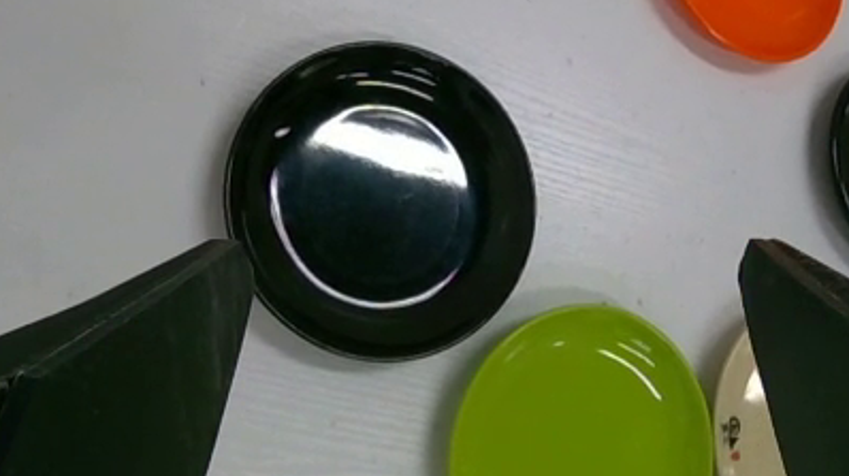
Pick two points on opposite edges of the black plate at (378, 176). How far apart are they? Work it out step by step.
Real span ≈ 14.7 cm
Opposite edges: (317, 56), (446, 344)
Span in the image = √((446 - 317)² + (344 - 56)²) = 316 px
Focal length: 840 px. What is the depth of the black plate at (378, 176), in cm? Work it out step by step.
Depth = focal length × real span / span in the image = 840 × 14.7 / 316 = 39.1 cm
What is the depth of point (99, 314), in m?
0.106
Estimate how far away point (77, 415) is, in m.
0.094
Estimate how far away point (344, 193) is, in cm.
39.1
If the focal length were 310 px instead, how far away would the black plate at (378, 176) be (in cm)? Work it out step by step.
Depth = focal length × real span / span in the image = 310 × 14.7 / 316 = 14.4 cm
